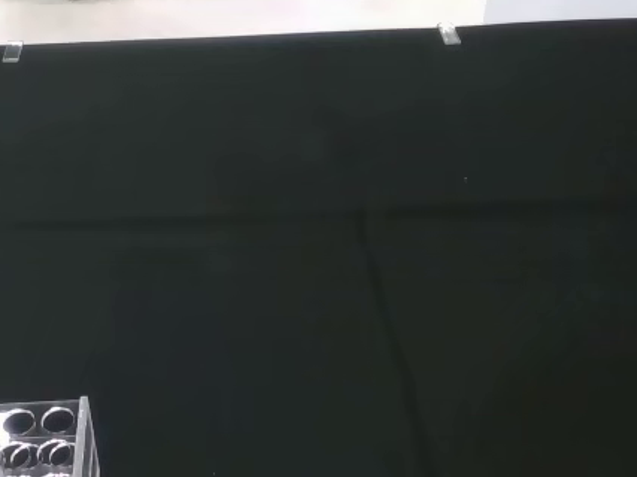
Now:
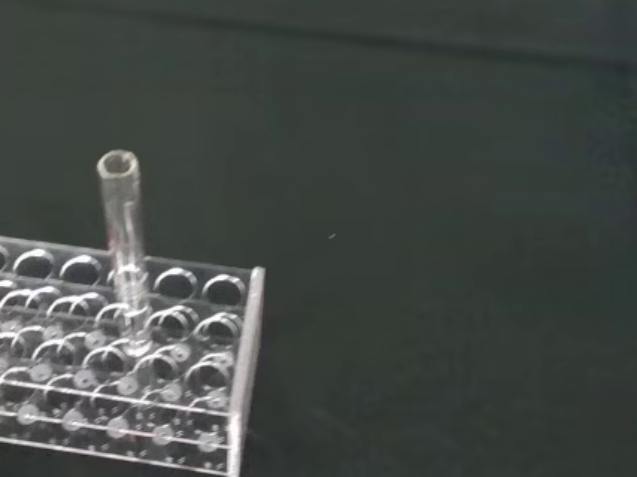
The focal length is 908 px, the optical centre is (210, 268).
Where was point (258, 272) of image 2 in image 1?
[84, 399]
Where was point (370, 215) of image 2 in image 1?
[180, 352]
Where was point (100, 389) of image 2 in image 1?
out of view
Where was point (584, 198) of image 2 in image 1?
[342, 314]
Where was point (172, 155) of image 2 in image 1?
[12, 331]
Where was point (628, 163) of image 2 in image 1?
[372, 283]
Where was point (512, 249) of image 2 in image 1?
[292, 360]
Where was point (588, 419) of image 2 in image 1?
out of view
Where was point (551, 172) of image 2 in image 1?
[315, 298]
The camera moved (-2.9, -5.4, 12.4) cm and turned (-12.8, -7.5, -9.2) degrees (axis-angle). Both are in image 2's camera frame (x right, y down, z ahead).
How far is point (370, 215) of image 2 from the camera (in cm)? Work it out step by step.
In image 1: (180, 352)
Lens distortion: small
Without the rotation = (180, 352) rotated by (12.8, 7.5, 9.2) degrees = (303, 152)
Shift in x = 303 - 370 = -67 px
Pixels from centre = 303 - 210 = 93 px
Depth = (focal length * move right - pixels from centre * move ahead) / shift = (908 * (-2.9) - 93 * 12.4) / (-67) = (-2633.2 - 1153.2) / (-67) = -3786.4 / (-67) = 56.5 cm
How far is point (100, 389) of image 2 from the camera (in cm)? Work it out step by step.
In image 1: out of view, so can't triangulate
Depth by eye ≈ 45.0 cm
